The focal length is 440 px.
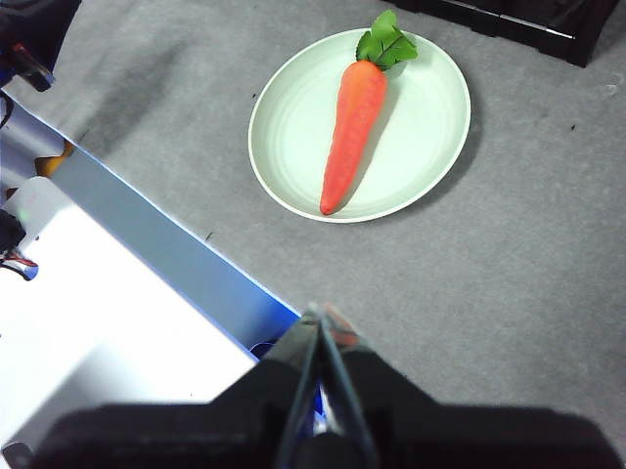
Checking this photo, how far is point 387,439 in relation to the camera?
0.062 metres

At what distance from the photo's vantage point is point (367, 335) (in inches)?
13.90

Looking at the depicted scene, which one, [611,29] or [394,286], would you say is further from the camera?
[611,29]

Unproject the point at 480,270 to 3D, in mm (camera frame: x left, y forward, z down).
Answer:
(-125, 346, 29)

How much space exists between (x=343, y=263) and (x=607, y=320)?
7.77 inches

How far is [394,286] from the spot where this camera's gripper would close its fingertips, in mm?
235

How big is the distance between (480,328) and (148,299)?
11.61 inches

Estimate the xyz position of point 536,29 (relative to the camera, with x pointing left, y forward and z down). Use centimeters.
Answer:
(-18.6, 38.2, -17.6)

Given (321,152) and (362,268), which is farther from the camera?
(321,152)

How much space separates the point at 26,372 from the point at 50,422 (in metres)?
0.059

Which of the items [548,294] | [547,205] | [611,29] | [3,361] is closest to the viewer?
[548,294]

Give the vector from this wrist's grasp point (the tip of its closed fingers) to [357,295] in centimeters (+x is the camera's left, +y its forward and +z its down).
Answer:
(-3.1, 23.2, 2.6)

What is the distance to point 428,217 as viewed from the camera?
1.223 feet

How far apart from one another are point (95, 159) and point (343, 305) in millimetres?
336

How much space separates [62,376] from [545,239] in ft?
1.438

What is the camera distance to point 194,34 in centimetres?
52.6

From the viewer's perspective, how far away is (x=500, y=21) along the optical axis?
0.399 meters

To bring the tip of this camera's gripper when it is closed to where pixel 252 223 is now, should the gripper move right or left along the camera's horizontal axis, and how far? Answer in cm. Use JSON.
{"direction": "left", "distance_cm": 6.4}

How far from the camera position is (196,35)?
52.4cm

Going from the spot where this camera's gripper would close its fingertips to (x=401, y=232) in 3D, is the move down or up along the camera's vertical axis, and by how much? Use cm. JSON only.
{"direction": "up", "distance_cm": 2.7}

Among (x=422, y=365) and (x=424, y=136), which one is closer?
(x=422, y=365)

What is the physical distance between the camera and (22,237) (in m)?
0.482

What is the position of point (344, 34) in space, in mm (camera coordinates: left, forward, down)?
(-23, 432, -194)

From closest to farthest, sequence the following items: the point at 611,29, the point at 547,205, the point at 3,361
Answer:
the point at 547,205 → the point at 611,29 → the point at 3,361

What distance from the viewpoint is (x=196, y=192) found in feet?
1.463

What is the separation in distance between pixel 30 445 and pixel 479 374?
1.295 ft

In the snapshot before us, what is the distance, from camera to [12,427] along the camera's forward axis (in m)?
0.409
